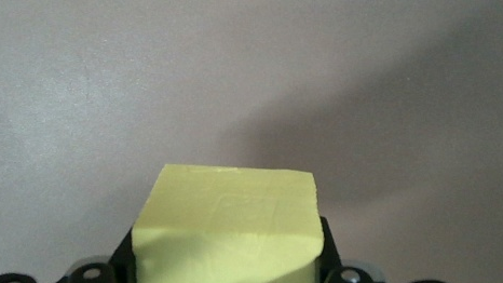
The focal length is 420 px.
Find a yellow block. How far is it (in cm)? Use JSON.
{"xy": [227, 238], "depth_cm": 12.4}
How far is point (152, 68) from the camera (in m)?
0.250
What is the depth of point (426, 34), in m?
0.253
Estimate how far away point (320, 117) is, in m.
0.256
